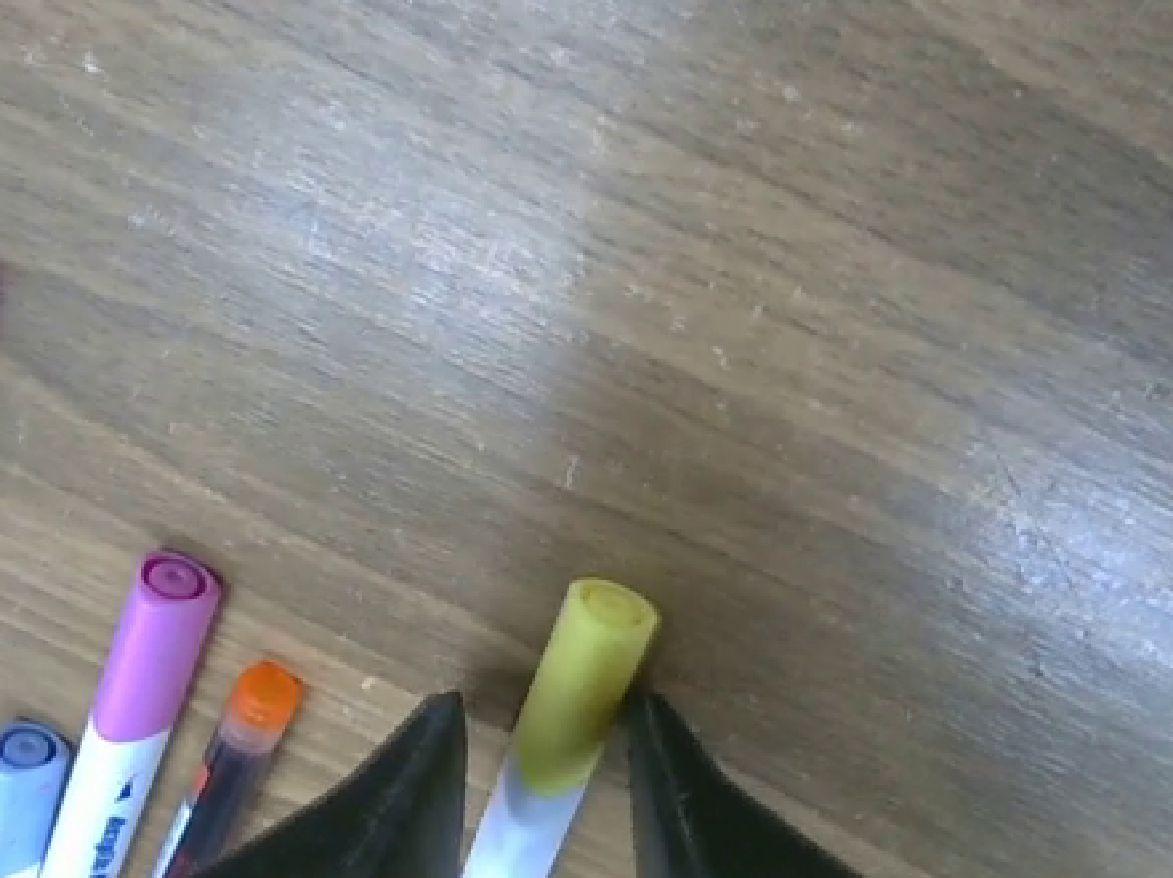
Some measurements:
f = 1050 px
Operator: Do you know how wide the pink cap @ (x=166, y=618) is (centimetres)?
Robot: 1.1 centimetres
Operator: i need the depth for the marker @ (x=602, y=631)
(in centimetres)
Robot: 13.5 centimetres
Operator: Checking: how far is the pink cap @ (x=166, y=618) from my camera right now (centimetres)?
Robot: 14.8 centimetres
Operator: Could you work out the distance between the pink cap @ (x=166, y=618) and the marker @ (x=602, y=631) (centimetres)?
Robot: 6.3 centimetres
